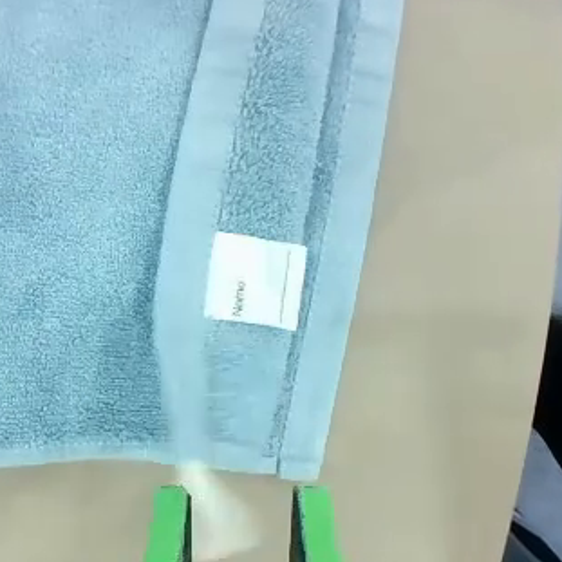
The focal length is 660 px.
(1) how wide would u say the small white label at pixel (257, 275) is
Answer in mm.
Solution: I'd estimate 35 millimetres.
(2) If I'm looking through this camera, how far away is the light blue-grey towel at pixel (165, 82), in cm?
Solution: 21.5 centimetres from the camera.
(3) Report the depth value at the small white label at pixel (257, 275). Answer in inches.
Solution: The small white label at pixel (257, 275) sits about 9.0 inches away.
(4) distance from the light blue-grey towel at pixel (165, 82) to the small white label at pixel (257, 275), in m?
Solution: It comes to 0.076 metres.
